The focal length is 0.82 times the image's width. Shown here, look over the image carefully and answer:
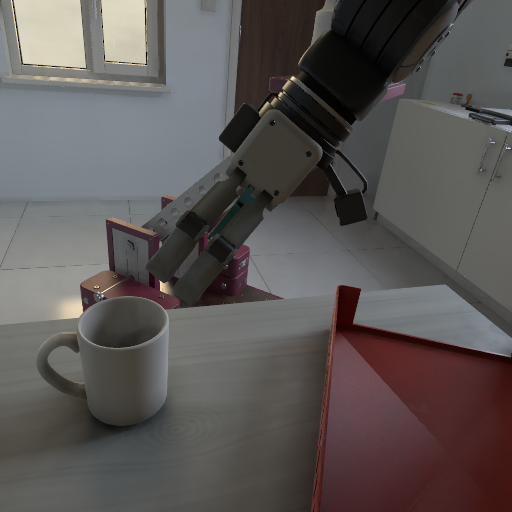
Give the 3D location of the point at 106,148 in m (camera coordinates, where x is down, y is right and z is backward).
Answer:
(-0.669, -0.930, -2.633)

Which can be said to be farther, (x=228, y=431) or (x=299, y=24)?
(x=299, y=24)

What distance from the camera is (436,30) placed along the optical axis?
0.276 m

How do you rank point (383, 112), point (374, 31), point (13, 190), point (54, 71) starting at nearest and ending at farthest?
point (374, 31) < point (54, 71) < point (13, 190) < point (383, 112)

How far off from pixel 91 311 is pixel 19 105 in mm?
2490

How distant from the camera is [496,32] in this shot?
2.451m

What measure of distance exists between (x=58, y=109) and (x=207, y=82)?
0.890m

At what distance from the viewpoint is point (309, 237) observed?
2.587 meters

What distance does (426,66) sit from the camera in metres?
2.984

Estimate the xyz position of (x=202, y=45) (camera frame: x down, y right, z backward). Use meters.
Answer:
(-1.249, -0.317, -2.511)

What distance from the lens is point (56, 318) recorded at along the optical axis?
5.527 feet

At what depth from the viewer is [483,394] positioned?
473mm

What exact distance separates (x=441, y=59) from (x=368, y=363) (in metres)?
3.005

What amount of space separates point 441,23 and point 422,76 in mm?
3146

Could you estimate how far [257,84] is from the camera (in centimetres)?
271.2

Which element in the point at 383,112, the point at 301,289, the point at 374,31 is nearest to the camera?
the point at 374,31

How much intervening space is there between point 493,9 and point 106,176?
8.297ft

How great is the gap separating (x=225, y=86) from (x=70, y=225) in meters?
1.267

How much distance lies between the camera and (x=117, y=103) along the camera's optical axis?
8.298 ft

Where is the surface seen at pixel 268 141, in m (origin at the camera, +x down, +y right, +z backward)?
(-0.082, 0.009, -0.303)

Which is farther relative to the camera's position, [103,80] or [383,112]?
[383,112]

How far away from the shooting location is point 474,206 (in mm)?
2067

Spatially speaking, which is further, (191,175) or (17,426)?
(191,175)
